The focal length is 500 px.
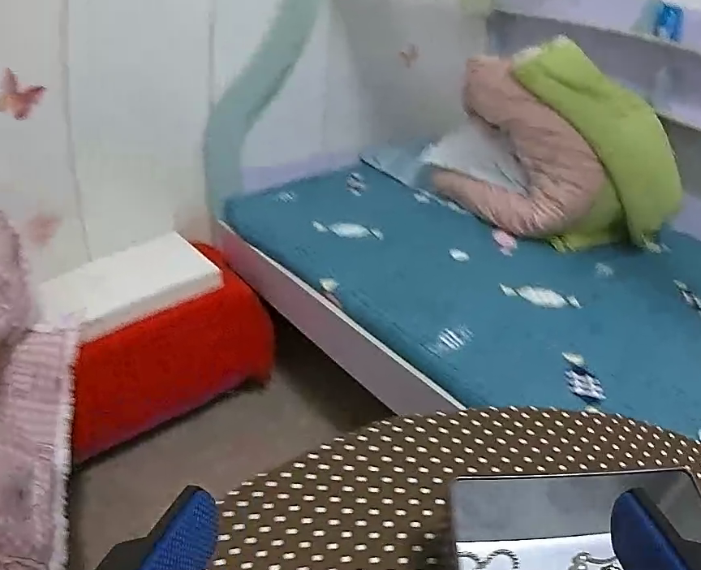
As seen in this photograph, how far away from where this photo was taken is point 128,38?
106.2 cm

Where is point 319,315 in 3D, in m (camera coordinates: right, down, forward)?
(-0.068, 0.065, 1.087)

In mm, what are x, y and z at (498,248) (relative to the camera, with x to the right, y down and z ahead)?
(371, -96, 1223)

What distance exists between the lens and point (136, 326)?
1.06 meters

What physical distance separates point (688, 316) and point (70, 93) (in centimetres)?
159.0

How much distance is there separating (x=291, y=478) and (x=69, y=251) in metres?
1.18

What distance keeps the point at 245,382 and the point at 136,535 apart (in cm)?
55.3

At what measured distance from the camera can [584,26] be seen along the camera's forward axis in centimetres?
144.3

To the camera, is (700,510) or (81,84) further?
(81,84)

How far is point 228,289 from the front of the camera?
46.91 inches

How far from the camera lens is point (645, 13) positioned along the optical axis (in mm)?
1226

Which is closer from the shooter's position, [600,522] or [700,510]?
[700,510]

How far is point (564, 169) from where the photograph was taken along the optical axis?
115.8 centimetres

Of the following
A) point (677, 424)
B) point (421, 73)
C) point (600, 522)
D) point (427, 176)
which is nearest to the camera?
point (600, 522)

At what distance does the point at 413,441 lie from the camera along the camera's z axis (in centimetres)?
33.3

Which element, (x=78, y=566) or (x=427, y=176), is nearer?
(x=78, y=566)

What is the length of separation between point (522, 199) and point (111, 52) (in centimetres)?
113.1

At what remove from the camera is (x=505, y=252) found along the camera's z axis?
3.952 feet

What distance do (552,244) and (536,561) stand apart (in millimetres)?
1134

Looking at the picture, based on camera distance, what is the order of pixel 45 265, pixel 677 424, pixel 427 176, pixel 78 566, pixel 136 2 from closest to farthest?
pixel 677 424 < pixel 78 566 < pixel 136 2 < pixel 45 265 < pixel 427 176

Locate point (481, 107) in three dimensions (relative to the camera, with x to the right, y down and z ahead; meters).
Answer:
(0.362, -0.522, 1.346)

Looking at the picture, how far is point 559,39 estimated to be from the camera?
1.21 meters

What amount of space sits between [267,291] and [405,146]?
77.8cm
